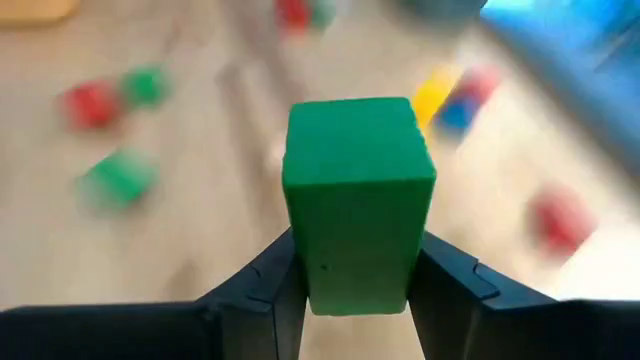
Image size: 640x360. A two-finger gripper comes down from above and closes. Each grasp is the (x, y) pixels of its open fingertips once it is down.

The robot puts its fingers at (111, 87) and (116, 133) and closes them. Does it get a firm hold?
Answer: Yes

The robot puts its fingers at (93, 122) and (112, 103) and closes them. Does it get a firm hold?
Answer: No

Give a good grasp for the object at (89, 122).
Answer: [[63, 124], [133, 100]]

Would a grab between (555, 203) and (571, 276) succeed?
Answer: No

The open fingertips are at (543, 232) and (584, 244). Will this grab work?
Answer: Yes

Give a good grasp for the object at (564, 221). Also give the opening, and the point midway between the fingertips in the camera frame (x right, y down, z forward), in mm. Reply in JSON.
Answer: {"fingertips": [[528, 218], [593, 237]], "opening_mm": 64, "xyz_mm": [221, 45, 305]}

